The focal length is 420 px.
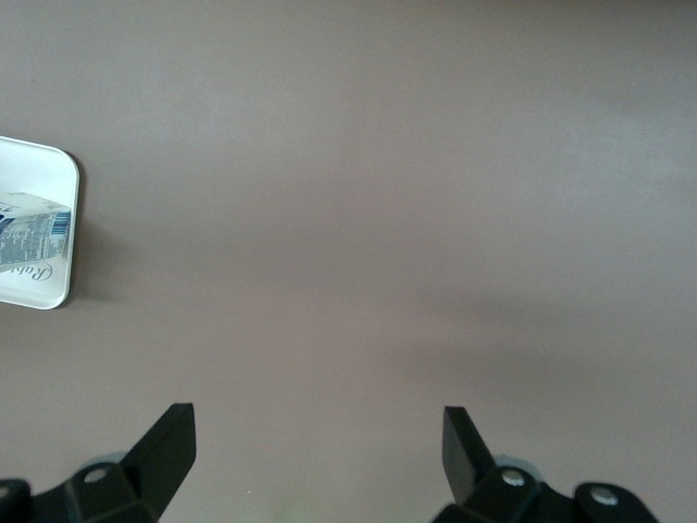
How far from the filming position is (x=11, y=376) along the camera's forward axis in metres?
0.605

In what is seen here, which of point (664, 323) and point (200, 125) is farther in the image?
point (664, 323)

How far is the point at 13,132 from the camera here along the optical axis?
1.780 feet

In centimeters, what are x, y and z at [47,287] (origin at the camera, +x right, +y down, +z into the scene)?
(-41.9, 3.3, 57.5)

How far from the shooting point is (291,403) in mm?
611

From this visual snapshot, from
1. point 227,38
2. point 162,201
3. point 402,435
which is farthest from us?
point 402,435

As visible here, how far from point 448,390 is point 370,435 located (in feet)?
0.432

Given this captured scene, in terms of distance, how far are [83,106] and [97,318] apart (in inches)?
11.23

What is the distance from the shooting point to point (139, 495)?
0.369ft

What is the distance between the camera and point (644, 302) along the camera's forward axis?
0.580 metres

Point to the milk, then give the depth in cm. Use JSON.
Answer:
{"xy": [33, 241], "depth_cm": 51.1}

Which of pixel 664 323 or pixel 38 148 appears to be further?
pixel 664 323

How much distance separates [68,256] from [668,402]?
0.871 m

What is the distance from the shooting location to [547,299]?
580 millimetres

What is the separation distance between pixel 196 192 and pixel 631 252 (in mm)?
590

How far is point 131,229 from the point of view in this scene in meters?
0.566

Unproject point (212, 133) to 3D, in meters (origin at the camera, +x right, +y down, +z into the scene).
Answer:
(-0.179, -0.167, 0.542)

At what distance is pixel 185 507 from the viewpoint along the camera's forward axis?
64.4 cm
